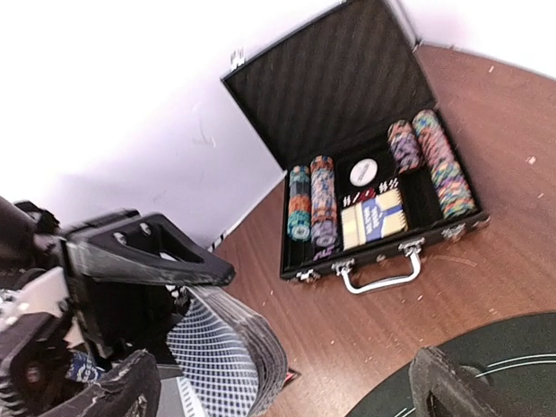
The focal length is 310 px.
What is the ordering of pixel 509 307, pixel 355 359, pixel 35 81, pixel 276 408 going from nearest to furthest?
pixel 509 307
pixel 355 359
pixel 276 408
pixel 35 81

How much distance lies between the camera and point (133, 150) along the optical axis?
1.761ft

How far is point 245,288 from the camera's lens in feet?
1.697

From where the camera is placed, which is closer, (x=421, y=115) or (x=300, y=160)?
(x=421, y=115)

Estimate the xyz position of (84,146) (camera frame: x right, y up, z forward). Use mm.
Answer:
(-368, 118, 492)

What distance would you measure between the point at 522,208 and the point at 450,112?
210 mm

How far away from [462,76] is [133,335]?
596 mm

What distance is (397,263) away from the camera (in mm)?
366

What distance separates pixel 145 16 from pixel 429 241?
1.823ft

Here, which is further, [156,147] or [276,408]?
[156,147]

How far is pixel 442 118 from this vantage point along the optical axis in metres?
0.390

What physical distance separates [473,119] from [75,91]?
0.669m

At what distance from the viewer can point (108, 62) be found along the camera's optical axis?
433 millimetres

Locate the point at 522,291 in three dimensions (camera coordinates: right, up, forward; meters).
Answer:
(0.263, -0.090, 0.246)

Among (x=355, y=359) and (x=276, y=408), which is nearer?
(x=355, y=359)

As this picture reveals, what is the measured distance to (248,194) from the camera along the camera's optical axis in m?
0.684

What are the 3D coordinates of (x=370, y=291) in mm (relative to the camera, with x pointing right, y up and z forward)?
(120, -108, 371)

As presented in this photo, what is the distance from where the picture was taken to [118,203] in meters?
0.578

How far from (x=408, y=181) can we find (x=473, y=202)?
106 millimetres

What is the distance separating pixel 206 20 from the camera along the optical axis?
459 millimetres

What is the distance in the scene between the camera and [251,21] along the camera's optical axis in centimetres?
48.6

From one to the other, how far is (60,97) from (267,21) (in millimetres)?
406

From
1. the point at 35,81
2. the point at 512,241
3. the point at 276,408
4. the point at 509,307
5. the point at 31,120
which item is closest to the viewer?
the point at 509,307
